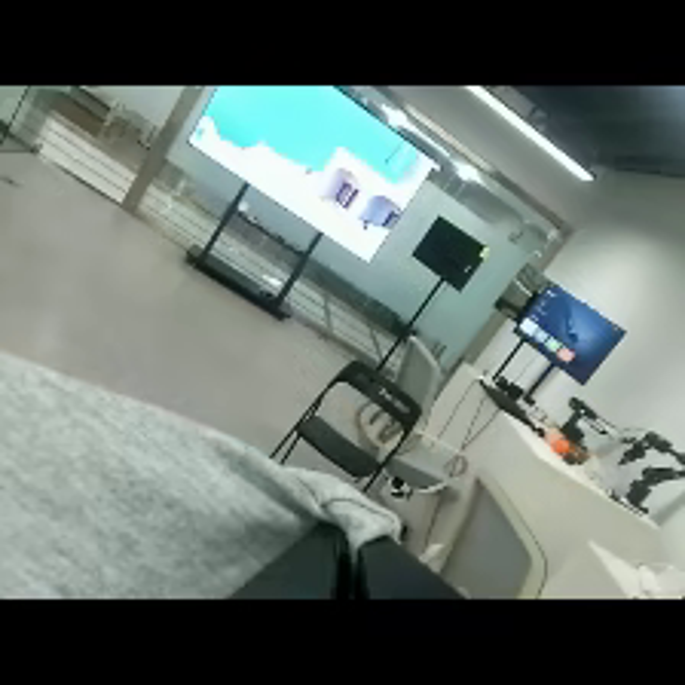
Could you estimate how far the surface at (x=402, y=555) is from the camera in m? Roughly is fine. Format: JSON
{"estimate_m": 0.14}
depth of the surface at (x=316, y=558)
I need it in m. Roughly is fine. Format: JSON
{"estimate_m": 0.13}
